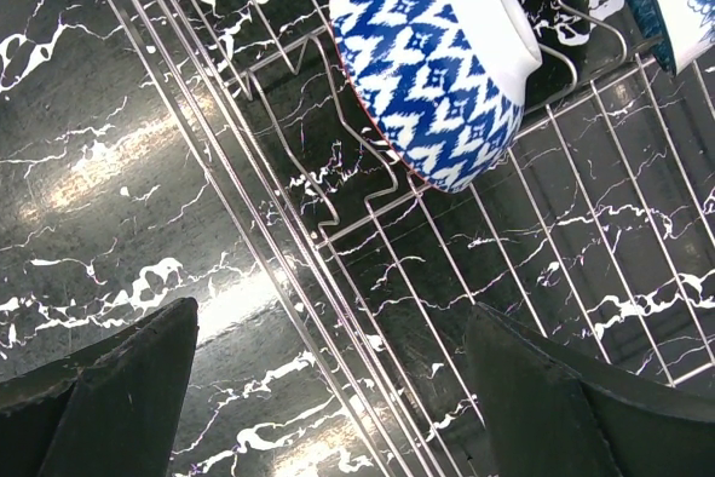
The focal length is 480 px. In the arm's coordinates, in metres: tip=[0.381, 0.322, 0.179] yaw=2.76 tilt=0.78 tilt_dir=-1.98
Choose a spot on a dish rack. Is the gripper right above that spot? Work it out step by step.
Dish rack: at (222, 68)
Going straight down, the gripper lands at: (323, 259)
Error right in the picture ≈ -0.062 m
Error up in the picture ≈ 0.122 m
Picture right, in the arm's axes = (cos(yaw), sin(yaw)) = (cos(2.76), sin(2.76)) = (-0.928, 0.372)
Picture up, in the arm's axes = (-sin(yaw), cos(yaw)) = (-0.372, -0.928)
Move = error right × picture right + error up × picture up = -0.062 × (-0.928, 0.372) + 0.122 × (-0.372, -0.928) = (0.012, -0.136) m
Target = tip + move = (0.381, 0.322) + (0.012, -0.136) = (0.393, 0.186) m
Distance to move = √(0.012² + (-0.136)²) = 0.137 m
Lined up (within 0.02 m)? 0.137 ≥ 0.02, so no
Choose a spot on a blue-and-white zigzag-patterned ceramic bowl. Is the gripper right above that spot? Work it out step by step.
Blue-and-white zigzag-patterned ceramic bowl: at (439, 50)
Going straight down, the gripper lands at: (323, 259)
Error right in the picture ≈ 0.045 m
Error up in the picture ≈ 0.092 m
Picture right, in the arm's axes = (cos(yaw), sin(yaw)) = (cos(2.76), sin(2.76)) = (-0.928, 0.372)
Picture up, in the arm's axes = (-sin(yaw), cos(yaw)) = (-0.372, -0.928)
Move = error right × picture right + error up × picture up = 0.045 × (-0.928, 0.372) + 0.092 × (-0.372, -0.928) = (-0.076, -0.069) m
Target = tip + move = (0.381, 0.322) + (-0.076, -0.069) = (0.305, 0.253) m
Distance to move = √((-0.076)² + (-0.069)²) = 0.103 m
Lined up (within 0.02 m)? 0.103 ≥ 0.02, so no
